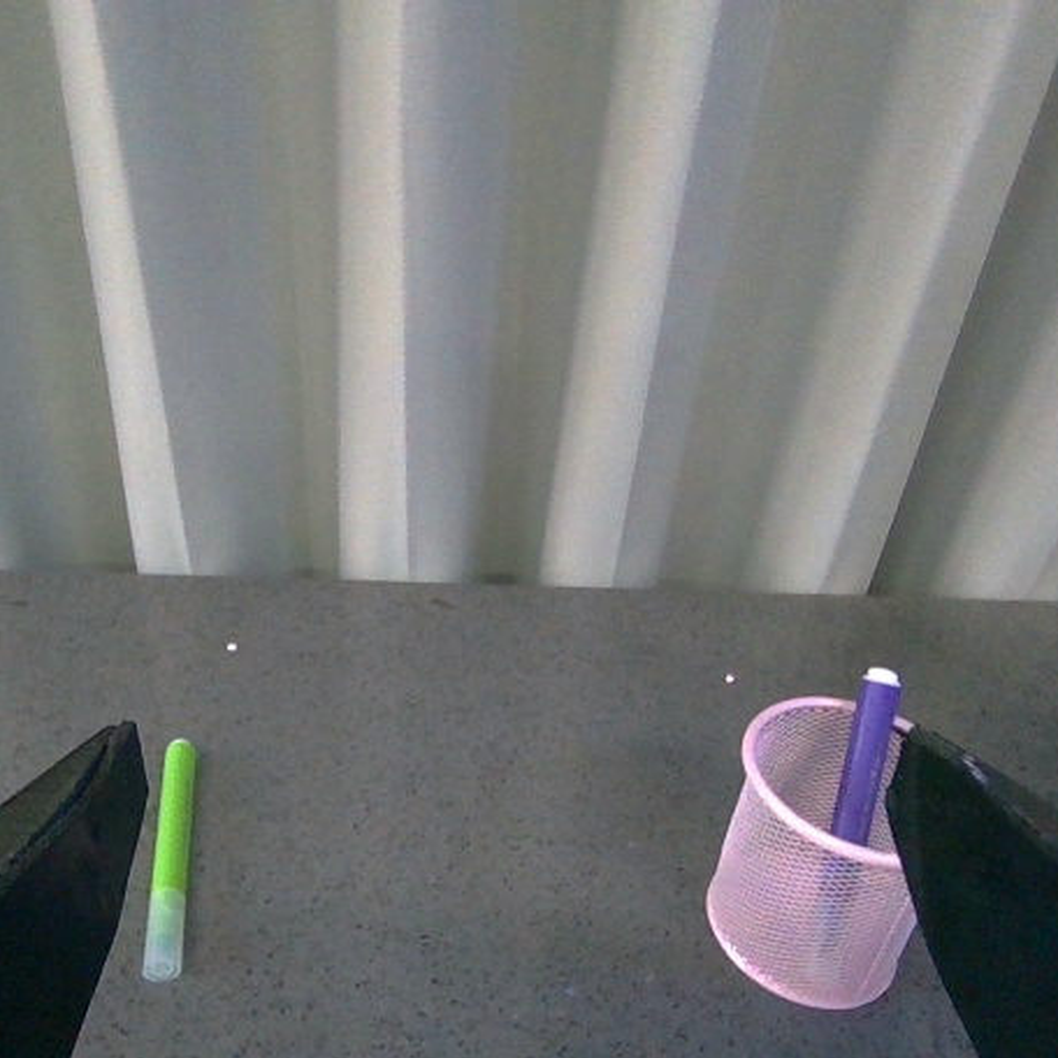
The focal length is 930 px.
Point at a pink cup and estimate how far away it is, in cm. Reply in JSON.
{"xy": [820, 929], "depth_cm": 36.0}
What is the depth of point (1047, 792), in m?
0.50
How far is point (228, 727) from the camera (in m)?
0.52
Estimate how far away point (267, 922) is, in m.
0.41
